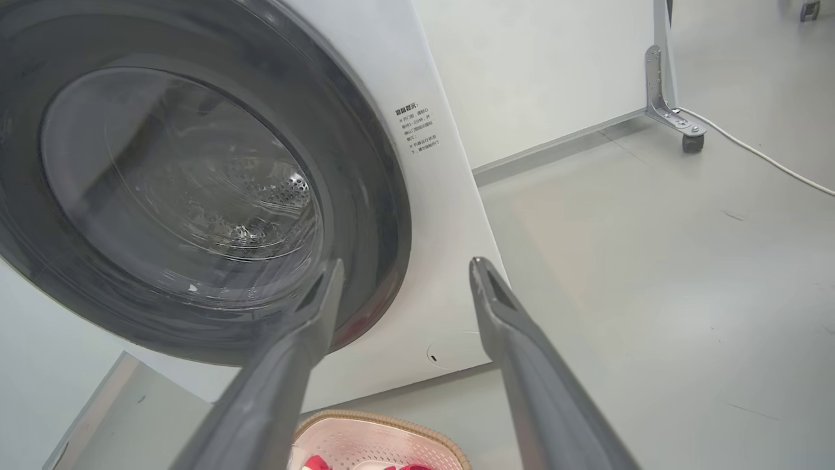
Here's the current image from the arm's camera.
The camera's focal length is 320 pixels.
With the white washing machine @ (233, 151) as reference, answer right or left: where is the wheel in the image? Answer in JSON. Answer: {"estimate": "right"}
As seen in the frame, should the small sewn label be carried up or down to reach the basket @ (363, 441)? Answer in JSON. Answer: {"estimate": "down"}
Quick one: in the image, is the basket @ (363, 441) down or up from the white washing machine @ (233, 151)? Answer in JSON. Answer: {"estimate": "down"}
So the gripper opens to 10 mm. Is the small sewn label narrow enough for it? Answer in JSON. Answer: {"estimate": false}
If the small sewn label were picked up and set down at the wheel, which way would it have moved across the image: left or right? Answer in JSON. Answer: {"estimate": "right"}
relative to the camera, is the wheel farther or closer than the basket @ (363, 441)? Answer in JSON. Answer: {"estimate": "farther"}
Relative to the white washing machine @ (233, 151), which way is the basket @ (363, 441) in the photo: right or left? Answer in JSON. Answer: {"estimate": "right"}
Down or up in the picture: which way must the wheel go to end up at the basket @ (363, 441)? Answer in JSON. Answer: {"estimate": "down"}
